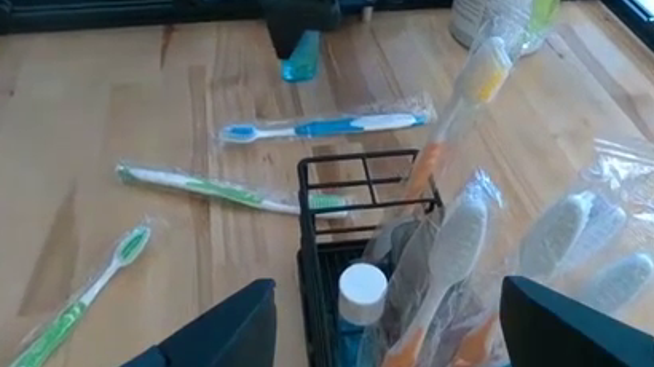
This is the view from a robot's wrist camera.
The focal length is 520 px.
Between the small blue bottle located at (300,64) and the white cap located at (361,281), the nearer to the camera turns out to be the white cap.
